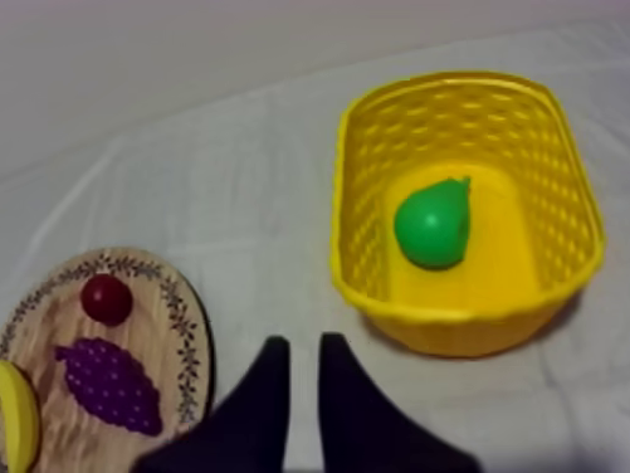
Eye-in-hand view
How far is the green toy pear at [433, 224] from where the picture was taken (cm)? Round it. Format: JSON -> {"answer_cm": 38}
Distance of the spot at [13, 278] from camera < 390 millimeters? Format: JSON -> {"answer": false}
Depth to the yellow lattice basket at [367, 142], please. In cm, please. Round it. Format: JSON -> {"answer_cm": 42}
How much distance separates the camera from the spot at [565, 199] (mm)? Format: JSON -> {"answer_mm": 339}
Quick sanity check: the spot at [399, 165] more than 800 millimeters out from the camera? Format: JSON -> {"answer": false}
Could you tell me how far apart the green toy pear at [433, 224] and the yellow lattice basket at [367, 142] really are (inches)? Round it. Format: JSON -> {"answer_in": 4}
